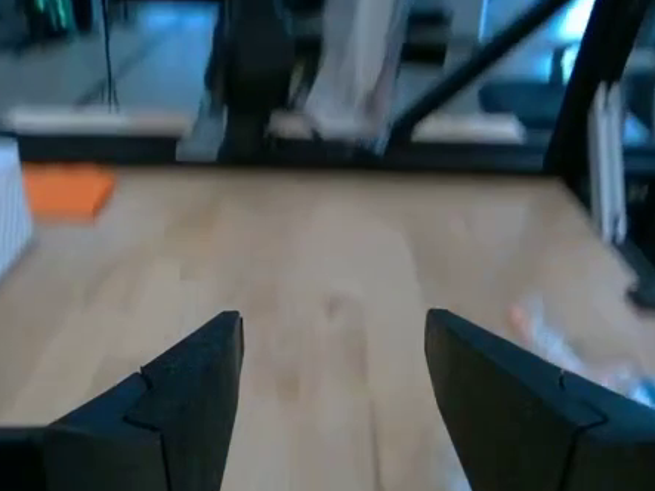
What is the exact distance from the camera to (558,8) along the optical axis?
1.540 ft

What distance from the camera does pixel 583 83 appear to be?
499mm

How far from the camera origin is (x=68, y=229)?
0.45m

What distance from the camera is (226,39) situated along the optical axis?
1.572 feet

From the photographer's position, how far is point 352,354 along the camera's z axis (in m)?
0.34

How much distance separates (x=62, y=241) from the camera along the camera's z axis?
1.424ft

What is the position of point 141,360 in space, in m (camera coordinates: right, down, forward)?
(-0.132, 0.081, 0.328)

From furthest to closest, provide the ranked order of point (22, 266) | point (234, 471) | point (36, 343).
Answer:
1. point (22, 266)
2. point (36, 343)
3. point (234, 471)

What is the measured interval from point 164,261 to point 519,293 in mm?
303

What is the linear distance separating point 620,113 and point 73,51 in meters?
4.55

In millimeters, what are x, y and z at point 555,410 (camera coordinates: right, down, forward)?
(30, 22, 65)

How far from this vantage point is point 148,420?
0.06 m

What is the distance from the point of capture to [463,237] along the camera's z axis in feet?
1.53

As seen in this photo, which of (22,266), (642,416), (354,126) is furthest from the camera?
(354,126)

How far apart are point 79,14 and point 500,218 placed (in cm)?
490.2

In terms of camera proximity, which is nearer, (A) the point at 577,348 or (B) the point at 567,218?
(A) the point at 577,348

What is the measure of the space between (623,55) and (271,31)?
34.1cm

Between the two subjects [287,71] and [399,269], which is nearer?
[399,269]

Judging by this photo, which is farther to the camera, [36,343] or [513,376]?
[36,343]

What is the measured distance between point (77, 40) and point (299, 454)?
16.387 feet

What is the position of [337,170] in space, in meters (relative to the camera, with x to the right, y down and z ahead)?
(0.011, -0.087, 0.562)

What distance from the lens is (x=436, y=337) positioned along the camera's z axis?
102 mm

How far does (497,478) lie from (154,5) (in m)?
1.06
